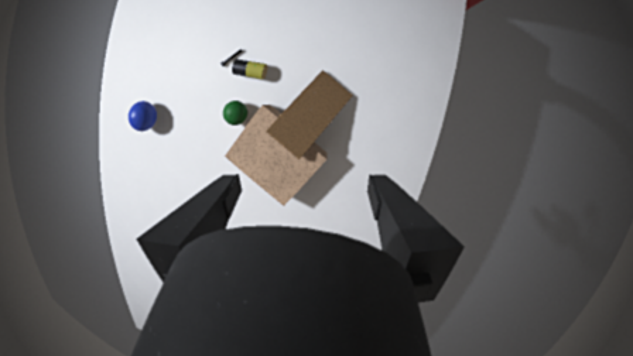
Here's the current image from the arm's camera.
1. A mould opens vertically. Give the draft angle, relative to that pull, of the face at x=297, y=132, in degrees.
65°
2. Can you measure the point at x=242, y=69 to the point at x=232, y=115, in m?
0.070 metres
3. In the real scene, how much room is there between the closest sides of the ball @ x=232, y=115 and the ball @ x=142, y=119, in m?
0.139 metres
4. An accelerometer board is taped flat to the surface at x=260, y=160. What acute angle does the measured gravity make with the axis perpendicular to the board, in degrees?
0°
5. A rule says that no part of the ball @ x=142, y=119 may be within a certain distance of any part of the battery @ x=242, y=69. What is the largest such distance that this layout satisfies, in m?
0.163 metres
